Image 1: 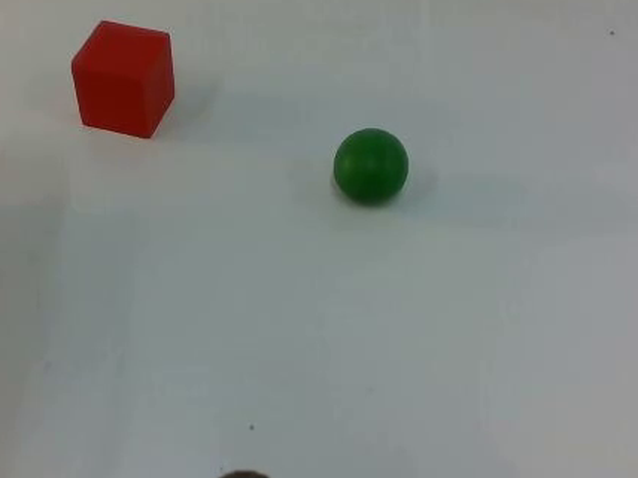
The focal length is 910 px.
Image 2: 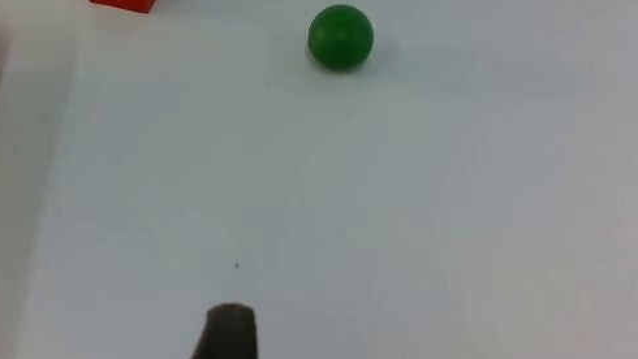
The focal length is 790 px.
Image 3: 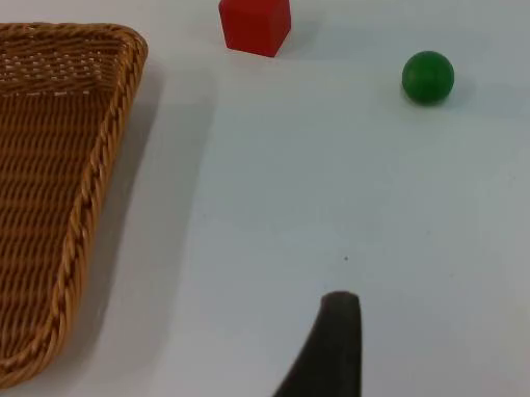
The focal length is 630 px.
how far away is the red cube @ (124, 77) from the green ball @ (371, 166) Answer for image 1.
around 15.9 cm
